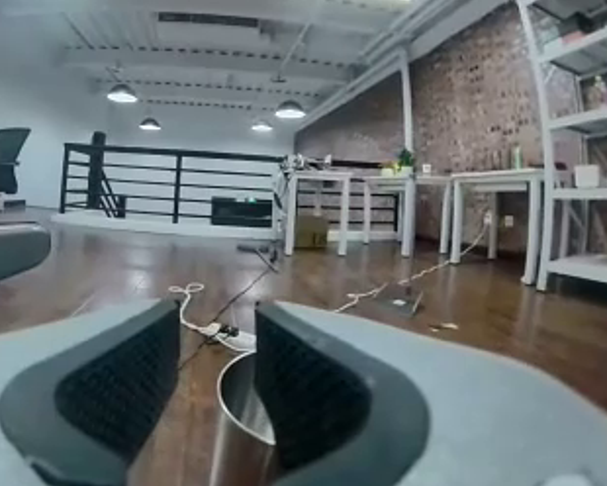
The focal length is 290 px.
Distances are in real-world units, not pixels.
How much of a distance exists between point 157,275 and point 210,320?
653mm

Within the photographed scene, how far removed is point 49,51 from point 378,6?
16.840ft

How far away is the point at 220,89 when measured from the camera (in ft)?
17.039

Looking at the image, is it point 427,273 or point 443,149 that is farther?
point 443,149

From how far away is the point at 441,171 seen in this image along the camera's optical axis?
11.203ft

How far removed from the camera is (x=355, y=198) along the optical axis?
402.2 centimetres

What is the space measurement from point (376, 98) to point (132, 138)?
4.915 metres

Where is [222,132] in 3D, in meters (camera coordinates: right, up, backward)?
(-1.683, 2.329, -5.817)

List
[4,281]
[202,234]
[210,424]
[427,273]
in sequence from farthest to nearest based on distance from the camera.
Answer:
[202,234], [427,273], [4,281], [210,424]

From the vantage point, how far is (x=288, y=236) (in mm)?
2647

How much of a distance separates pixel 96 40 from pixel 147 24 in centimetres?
111.1

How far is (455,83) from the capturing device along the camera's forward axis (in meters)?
2.979

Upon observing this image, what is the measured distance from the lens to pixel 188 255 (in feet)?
7.502

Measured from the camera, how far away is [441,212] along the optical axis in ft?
11.577

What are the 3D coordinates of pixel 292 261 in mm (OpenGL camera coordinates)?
(-84, -150, -2462)

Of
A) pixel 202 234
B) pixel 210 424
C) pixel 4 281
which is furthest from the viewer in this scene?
pixel 202 234

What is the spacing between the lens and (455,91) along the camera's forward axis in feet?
9.869

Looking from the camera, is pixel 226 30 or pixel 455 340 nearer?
pixel 455 340

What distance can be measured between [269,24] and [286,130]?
2.980 metres

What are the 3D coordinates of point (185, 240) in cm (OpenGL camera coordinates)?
(-117.8, -0.8, -286.2)

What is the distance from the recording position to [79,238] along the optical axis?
7.179 ft

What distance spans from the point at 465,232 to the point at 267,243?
207.4cm

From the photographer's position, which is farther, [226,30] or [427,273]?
[226,30]
